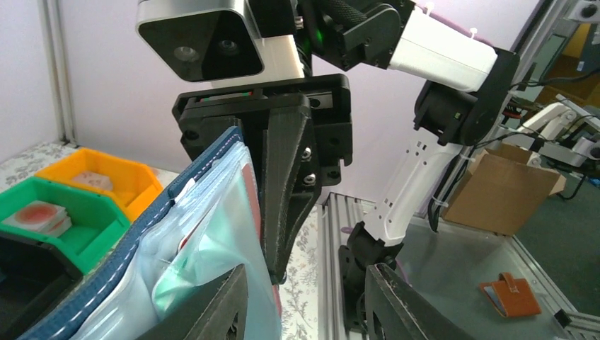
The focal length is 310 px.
From the camera's viewpoint, the closer of point column 19, row 203 and point column 253, row 139 is point column 253, row 139.
For point column 247, row 98 versus point column 202, row 181, closer to the camera is point column 202, row 181.
Measured in 3D, the distance from point column 253, row 139 to point column 490, row 86 is 33.8 centimetres.
Of point column 490, row 86 and point column 513, row 286, the one in front from the camera's view is point column 490, row 86.
Relative to the camera, point column 499, row 171 sits at a depth of 79.9 centimetres.
The segment joining point column 19, row 203 and point column 247, row 98 has a length of 57.0 centimetres.
